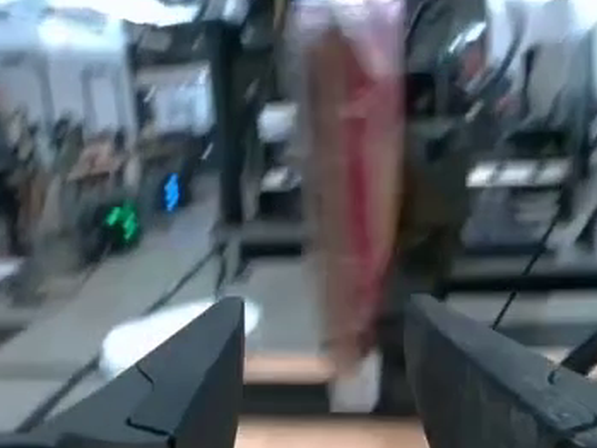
Between the point at column 255, row 370 and the point at column 247, row 74, which is further from where the shot was taken?
The point at column 247, row 74.
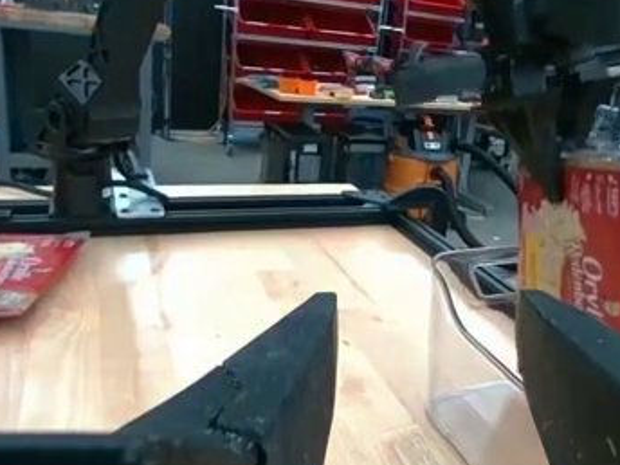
Between the point at column 530, row 316 and the point at column 381, row 429, which is further from where the shot was taken?
The point at column 381, row 429.
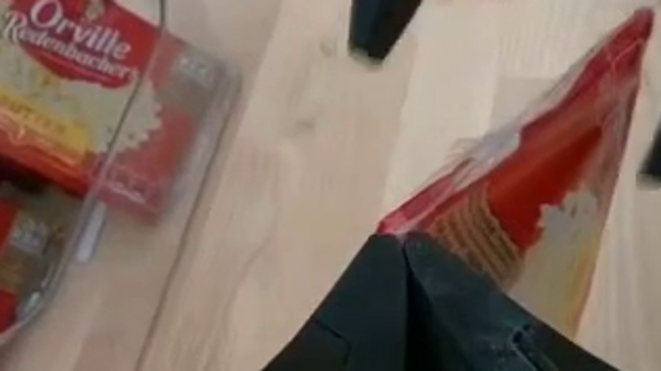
Between the point at column 42, row 133 and the point at column 567, row 239, which is further from where the shot was taken?
The point at column 42, row 133.
